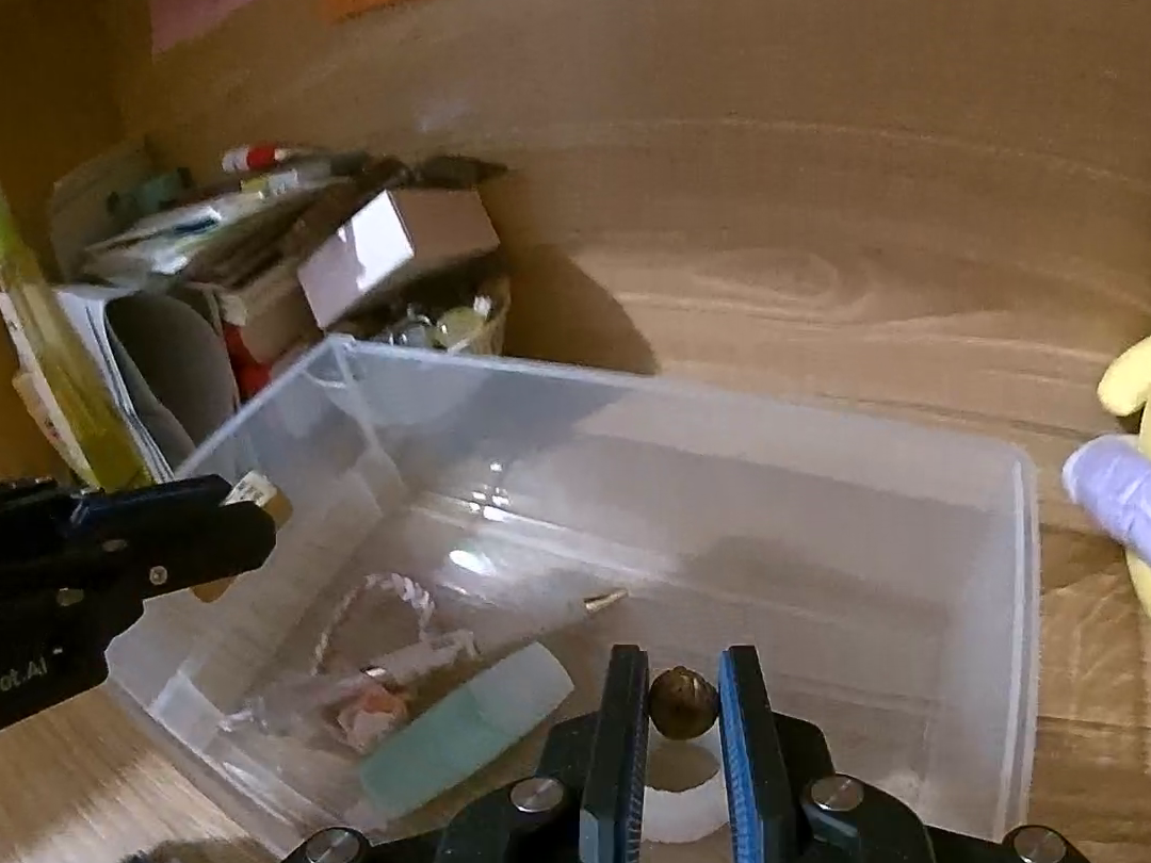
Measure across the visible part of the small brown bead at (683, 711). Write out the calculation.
True span ≈ 1.5 cm
Endpoints: (683, 666), (683, 742)
Span in pixels = 742 - 666 = 76 px
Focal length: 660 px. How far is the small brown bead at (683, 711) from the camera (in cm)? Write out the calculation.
Distance = focal length · true span / span in pixels = 660 · 1.5 / 76 = 13.0 cm
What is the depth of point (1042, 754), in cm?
17.1
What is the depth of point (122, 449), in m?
0.281
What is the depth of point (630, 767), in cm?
8.2
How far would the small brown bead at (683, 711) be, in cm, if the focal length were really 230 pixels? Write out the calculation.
Distance = focal length · true span / span in pixels = 230 · 1.5 / 76 = 4.5 cm
